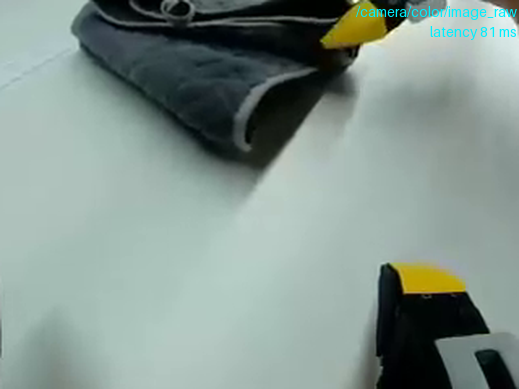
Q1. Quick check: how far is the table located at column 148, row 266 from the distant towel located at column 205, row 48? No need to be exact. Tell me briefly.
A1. I get 6in.

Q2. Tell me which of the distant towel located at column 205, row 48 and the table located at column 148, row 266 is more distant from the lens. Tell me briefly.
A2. Farther: the distant towel

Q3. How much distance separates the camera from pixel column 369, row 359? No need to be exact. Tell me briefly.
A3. About 5in.

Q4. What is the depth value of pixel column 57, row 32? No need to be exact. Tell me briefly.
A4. Pixel column 57, row 32 sits about 14in away.

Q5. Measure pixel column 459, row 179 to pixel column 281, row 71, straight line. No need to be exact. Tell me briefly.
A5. Approximately 6in.

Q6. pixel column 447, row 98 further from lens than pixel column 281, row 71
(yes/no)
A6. yes

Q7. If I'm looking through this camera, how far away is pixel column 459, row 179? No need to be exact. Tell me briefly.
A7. Approximately 8in.

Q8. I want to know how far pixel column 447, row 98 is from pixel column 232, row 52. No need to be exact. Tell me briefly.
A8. Around 8in.

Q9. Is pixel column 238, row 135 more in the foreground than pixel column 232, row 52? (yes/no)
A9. yes

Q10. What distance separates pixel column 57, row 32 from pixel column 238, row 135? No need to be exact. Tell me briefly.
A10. 13in or so.

